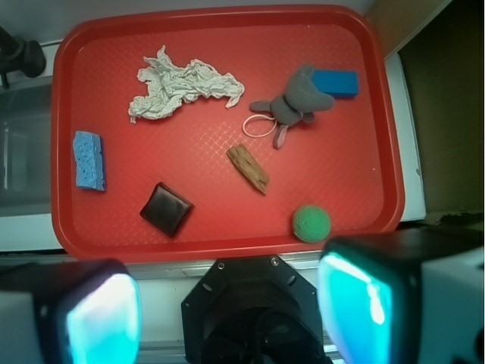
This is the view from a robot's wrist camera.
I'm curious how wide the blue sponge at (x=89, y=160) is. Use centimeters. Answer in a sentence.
The physical width of the blue sponge at (x=89, y=160) comes out to 3.1 centimeters.
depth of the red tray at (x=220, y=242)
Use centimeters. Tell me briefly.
The red tray at (x=220, y=242) sits 27.9 centimeters from the camera.
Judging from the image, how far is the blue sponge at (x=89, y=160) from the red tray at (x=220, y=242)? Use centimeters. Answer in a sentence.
The distance of the blue sponge at (x=89, y=160) from the red tray at (x=220, y=242) is about 17.1 centimeters.
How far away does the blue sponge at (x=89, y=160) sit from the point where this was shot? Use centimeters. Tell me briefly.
The blue sponge at (x=89, y=160) sits 27.2 centimeters from the camera.
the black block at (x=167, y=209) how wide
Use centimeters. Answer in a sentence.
Side to side, the width of the black block at (x=167, y=209) is about 4.4 centimeters.
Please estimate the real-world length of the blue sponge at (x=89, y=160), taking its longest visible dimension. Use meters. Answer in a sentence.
The actual length of the blue sponge at (x=89, y=160) is close to 0.064 meters.
